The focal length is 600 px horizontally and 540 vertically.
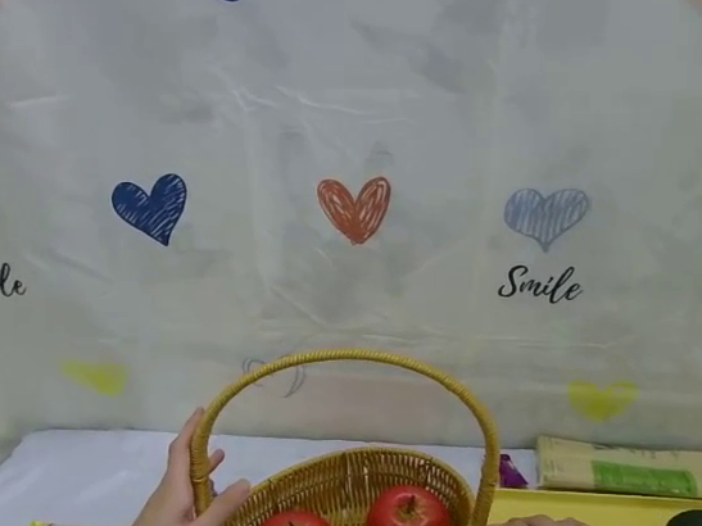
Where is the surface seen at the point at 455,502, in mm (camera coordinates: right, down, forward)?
(104, 264, 567)

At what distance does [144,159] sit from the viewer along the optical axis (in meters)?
0.64

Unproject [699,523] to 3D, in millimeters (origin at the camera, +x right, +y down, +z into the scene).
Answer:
(343, 282, 552)

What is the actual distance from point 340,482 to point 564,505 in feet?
0.82

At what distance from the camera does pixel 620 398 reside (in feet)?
2.24

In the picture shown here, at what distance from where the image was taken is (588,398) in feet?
2.27

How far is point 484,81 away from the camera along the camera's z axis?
57.4 cm

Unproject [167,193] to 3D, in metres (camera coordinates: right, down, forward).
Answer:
(-0.193, -0.079, 0.659)

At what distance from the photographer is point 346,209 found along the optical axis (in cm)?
64.5

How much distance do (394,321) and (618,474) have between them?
323 mm

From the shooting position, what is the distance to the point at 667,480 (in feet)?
2.10

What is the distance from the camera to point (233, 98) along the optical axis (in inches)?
24.15

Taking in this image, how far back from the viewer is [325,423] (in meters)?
0.77

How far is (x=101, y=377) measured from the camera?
73.7cm
